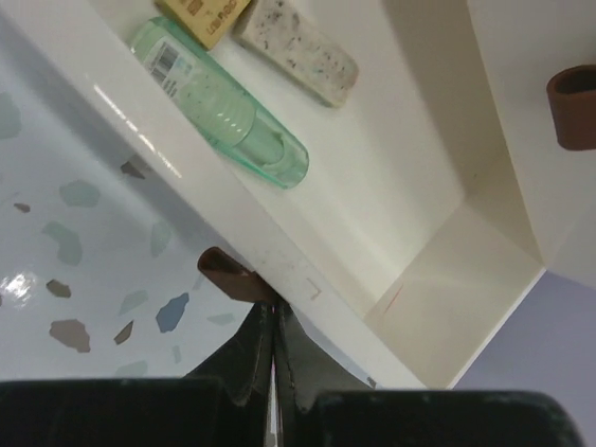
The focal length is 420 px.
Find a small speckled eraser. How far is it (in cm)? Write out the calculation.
Position in the image: (271, 29)
Edge pixels: (284, 71), (315, 27)
Size in pixels = √((315 − 284)² + (71 − 27)²) = 54 px
True size ≈ 2.1 cm
Depth = focal length × true size ÷ size in pixels = 420 × 2.1 ÷ 54 = 16.3 cm
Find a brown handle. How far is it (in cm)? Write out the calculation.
Position in the image: (577, 92)
Edge pixels: (576, 67), (576, 149)
Size in pixels = 149 − 67 = 82 px
True size ≈ 2.2 cm
Depth = focal length × true size ÷ size in pixels = 420 × 2.2 ÷ 82 = 11.3 cm
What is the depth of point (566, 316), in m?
0.353
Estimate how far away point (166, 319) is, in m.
0.198
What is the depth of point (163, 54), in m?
0.134
